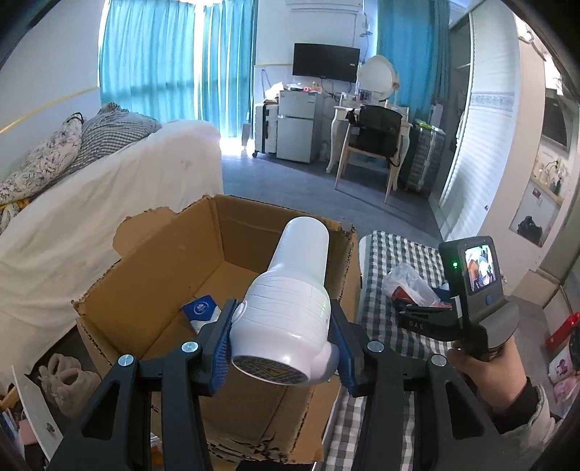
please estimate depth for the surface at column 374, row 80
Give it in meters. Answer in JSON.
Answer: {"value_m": 1.68}
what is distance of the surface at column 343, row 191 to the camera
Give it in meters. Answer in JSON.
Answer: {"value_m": 1.83}
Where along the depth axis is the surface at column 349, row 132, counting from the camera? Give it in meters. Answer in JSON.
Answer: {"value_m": 1.51}
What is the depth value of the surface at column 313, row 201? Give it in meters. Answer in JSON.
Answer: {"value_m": 1.66}
